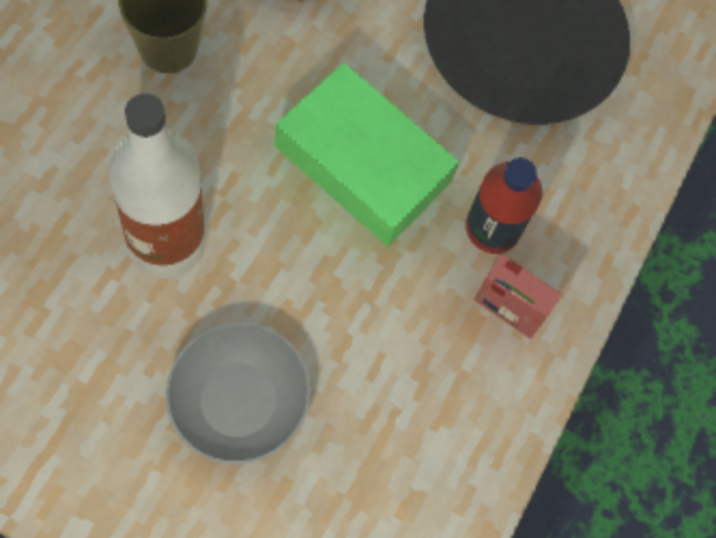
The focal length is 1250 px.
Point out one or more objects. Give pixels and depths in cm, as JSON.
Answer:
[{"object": "bottle", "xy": [158, 192], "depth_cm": 106.6}, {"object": "cup", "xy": [164, 13], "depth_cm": 132.5}]

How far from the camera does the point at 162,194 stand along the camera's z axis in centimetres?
106.9

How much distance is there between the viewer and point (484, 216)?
1.220 m

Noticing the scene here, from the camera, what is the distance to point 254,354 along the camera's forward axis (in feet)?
4.029

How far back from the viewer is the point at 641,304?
193.8 cm

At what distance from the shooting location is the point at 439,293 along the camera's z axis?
4.175 feet

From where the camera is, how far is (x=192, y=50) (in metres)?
1.295

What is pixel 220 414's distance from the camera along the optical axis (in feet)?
3.982

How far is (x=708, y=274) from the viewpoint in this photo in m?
1.963
